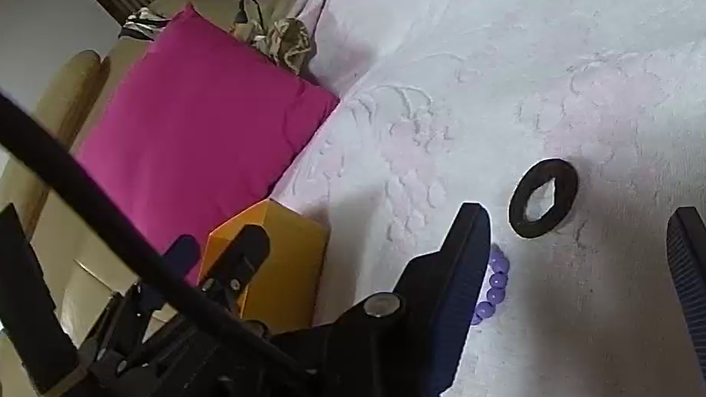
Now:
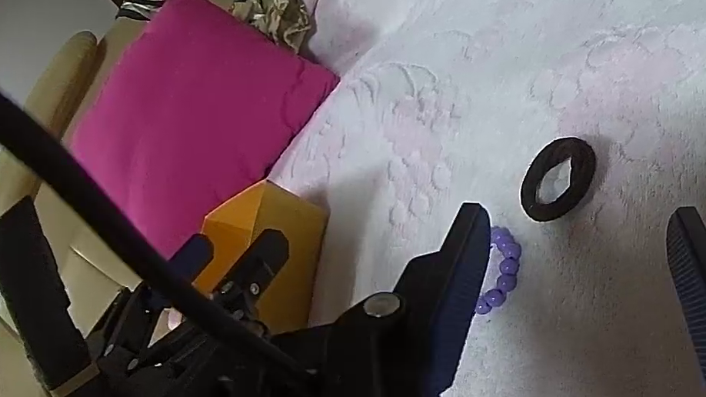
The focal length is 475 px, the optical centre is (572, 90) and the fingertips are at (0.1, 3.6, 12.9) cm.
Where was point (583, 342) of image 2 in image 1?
[571, 349]
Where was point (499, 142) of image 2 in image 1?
[490, 162]
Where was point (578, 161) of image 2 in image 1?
[562, 181]
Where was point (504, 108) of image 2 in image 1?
[494, 129]
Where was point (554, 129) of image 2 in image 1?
[540, 150]
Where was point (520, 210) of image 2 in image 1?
[508, 227]
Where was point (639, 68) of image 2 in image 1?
[619, 92]
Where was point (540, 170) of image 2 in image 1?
[527, 189]
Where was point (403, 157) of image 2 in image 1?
[399, 176]
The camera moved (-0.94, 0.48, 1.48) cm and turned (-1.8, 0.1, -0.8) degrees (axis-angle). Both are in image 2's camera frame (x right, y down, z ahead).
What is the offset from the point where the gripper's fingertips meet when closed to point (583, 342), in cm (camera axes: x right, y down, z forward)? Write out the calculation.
Match in image 1: (571, 349)
Lens distortion: too large to triangulate
Depth by eye ≈ 18.2 cm
Right of the camera ≈ 0.5 cm
Down from the camera ≈ 10.7 cm
Offset = (right, down, depth) − fingertips = (0.5, 10.7, 18.2) − (0.1, 3.6, 12.9) = (0.4, 7.1, 5.3) cm
Between the fingers? no
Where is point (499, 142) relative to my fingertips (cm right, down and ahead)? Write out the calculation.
Match in image 1: (490, 162)
Lens distortion: too large to triangulate
Depth by eye ≈ 28.9 cm
Right of the camera = (x − centre x) × depth / focal length = (499 − 572) × 28.9 / 475 = -4.4 cm
Down from the camera = (y − centre y) × depth / focal length = (142 − 90) × 28.9 / 475 = 3.2 cm
Offset = (right, down, depth) − fingertips = (-4.4, 3.2, 28.9) − (0.1, 3.6, 12.9) = (-4.5, -0.4, 16.0) cm
Between the fingers? no
